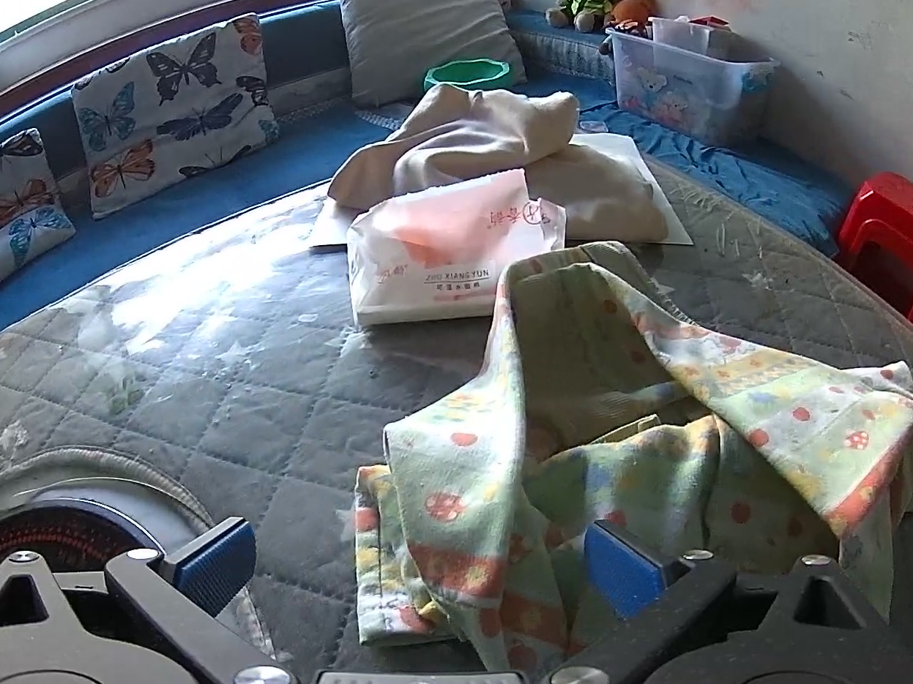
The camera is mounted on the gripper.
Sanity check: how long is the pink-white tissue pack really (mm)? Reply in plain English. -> About 131 mm, I think.
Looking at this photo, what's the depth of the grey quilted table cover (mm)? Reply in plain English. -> I'd estimate 320 mm.
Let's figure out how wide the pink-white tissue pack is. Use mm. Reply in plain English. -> Probably around 76 mm.
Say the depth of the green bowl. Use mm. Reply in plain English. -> Around 1466 mm.
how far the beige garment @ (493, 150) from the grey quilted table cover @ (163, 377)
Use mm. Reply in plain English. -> I'd say 292 mm.
